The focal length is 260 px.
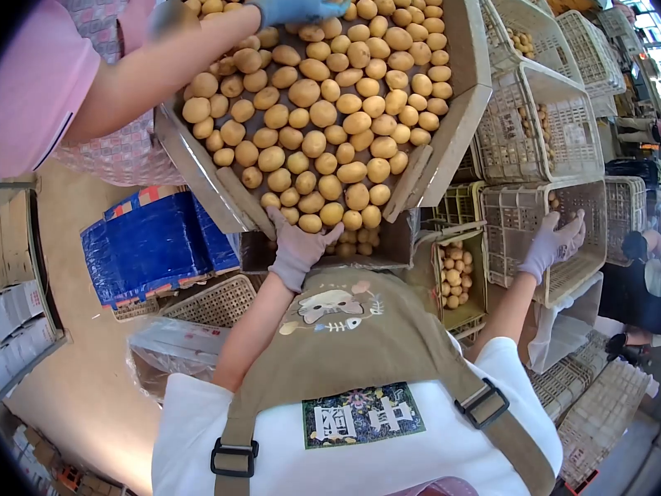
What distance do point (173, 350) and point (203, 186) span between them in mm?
706

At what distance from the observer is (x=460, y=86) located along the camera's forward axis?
37.9 cm

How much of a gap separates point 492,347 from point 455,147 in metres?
0.324

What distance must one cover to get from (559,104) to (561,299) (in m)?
0.906

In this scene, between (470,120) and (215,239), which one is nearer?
(470,120)

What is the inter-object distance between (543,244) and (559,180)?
0.377m

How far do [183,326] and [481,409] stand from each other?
111.1cm

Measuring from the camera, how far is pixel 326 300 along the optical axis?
0.348 metres

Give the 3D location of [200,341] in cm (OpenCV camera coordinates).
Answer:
(-52.2, 36.6, 87.2)

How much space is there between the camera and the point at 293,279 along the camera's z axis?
41.4cm

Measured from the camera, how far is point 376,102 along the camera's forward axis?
39.1 cm

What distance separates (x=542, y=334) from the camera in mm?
568

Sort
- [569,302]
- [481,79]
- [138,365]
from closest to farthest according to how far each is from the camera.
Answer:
[481,79] → [569,302] → [138,365]

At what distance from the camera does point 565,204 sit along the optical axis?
2.607 ft

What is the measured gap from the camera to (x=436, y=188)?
1.281 ft

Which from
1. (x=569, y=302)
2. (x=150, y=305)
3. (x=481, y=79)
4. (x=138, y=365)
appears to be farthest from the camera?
(x=150, y=305)

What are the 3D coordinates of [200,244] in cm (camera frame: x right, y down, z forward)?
(-49.3, -1.5, 88.4)

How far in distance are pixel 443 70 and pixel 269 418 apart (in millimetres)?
608

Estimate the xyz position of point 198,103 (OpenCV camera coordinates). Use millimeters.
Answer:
(-216, -230, 324)

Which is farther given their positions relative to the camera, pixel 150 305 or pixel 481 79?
pixel 150 305

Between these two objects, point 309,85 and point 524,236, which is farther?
point 524,236

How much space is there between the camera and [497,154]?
2.205 ft

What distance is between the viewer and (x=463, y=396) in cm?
17.8
